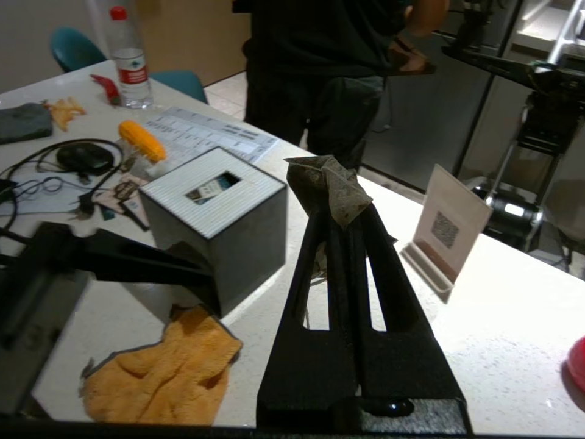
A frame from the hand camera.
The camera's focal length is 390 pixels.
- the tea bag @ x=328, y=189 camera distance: 11.3cm
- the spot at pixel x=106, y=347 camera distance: 49.5cm
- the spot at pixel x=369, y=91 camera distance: 99.9cm
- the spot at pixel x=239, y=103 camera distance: 251.4cm
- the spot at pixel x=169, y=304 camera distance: 54.3cm
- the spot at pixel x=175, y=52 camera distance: 235.0cm
